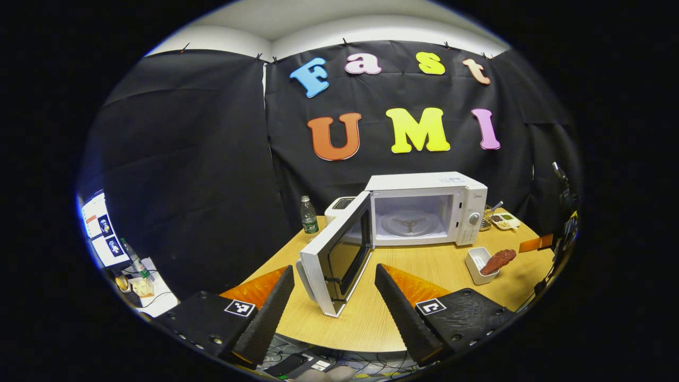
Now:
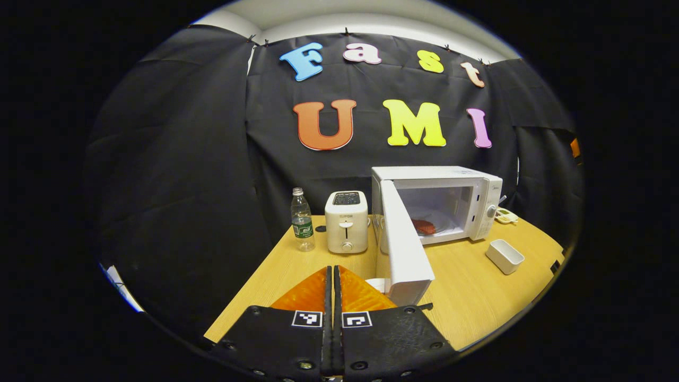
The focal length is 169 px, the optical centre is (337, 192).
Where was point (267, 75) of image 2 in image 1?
[281, 93]
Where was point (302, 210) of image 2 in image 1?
[309, 213]
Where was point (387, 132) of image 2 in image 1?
[391, 141]
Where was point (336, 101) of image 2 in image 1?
[343, 115]
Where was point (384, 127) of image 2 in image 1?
[388, 135]
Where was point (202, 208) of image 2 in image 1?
[235, 209]
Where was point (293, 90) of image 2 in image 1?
[305, 106]
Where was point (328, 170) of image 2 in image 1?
[339, 177]
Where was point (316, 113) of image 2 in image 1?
[327, 127]
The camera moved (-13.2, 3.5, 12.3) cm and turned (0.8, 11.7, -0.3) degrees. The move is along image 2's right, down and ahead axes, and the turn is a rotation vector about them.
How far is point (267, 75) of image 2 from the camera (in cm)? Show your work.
Same point in image 1: (281, 93)
Lens distortion: too large to triangulate
Depth ≈ 65.1 cm
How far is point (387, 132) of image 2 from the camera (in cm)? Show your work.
Same point in image 1: (391, 141)
Lens distortion: too large to triangulate
Depth ≈ 76.5 cm
